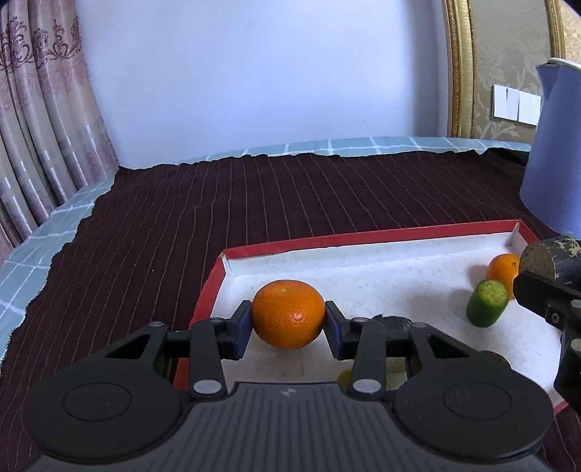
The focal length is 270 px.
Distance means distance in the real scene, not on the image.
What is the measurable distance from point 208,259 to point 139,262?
10.0 centimetres

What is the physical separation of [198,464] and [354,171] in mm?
416

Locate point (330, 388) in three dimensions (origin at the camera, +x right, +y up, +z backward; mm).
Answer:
(10, -36, -60)

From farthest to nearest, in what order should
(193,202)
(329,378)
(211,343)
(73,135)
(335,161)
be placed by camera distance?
1. (73,135)
2. (335,161)
3. (193,202)
4. (329,378)
5. (211,343)

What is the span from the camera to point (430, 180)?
0.361 meters

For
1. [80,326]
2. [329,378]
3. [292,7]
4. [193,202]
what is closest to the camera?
[329,378]

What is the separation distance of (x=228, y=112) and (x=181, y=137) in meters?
0.209

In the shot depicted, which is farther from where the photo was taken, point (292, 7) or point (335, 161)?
point (292, 7)

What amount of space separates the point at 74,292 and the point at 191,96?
0.724 m

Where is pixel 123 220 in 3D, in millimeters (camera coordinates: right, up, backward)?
(-280, 35, -401)

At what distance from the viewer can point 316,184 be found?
0.386 meters

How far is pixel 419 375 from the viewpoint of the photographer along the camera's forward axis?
61mm

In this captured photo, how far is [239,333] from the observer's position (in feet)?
0.357

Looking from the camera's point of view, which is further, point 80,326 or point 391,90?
point 391,90

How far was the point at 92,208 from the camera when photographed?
0.486m

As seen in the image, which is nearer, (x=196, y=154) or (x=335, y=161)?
(x=335, y=161)

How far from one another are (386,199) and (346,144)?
234 mm

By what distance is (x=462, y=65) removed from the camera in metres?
0.453

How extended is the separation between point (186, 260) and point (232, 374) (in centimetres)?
15.7

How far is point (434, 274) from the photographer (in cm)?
22.4

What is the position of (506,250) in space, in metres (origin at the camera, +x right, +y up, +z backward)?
(0.234, -0.010, -0.223)

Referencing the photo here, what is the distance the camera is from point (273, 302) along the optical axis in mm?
133

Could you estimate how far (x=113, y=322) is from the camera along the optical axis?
0.231 m
